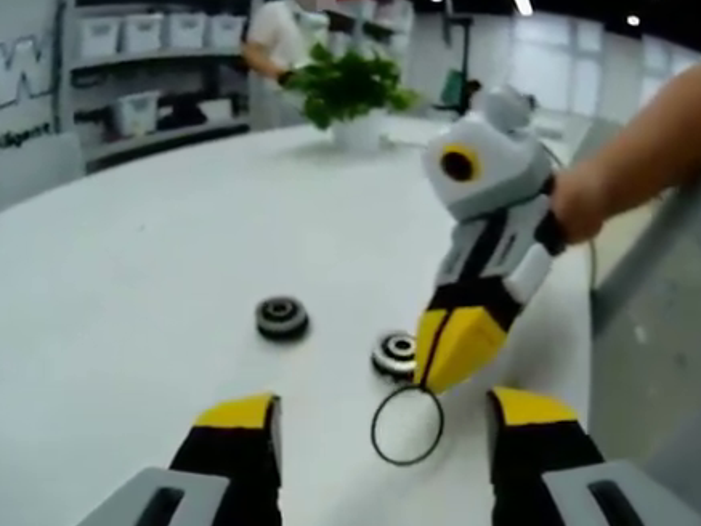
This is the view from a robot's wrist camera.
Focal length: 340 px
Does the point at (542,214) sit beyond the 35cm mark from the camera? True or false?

False

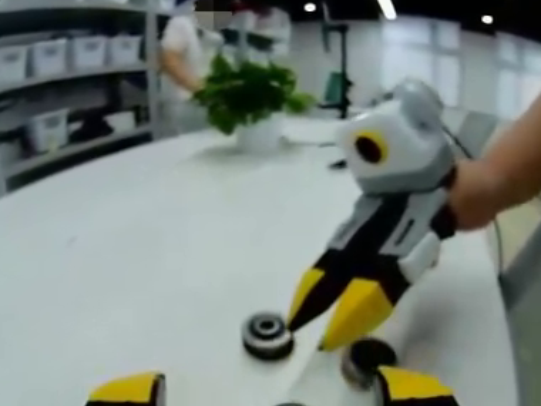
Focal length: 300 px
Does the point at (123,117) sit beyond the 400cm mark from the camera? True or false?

False

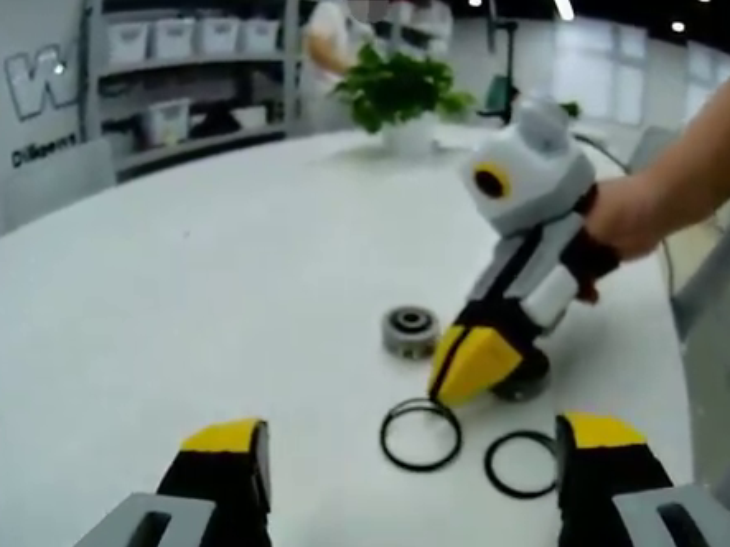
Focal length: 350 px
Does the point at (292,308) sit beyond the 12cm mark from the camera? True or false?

True

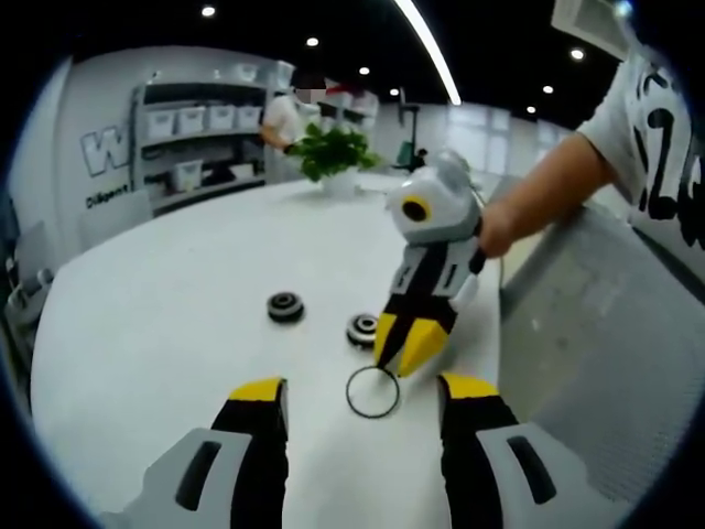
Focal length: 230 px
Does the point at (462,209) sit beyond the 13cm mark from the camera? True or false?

True

